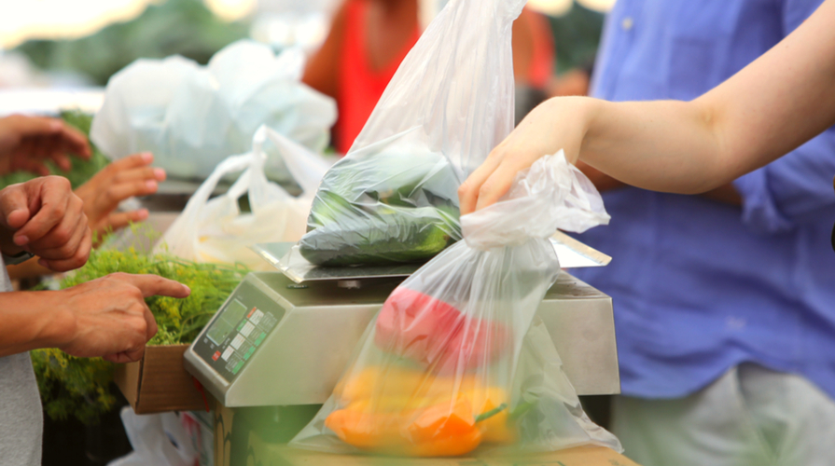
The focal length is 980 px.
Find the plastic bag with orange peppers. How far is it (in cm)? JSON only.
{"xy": [471, 341], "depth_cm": 72.1}
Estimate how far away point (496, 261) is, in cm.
73.3
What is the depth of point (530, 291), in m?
0.742
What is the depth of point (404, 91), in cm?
81.8
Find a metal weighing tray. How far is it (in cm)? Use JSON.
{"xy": [353, 273], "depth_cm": 77.9}
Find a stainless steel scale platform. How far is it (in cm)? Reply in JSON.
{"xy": [334, 315], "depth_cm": 75.9}
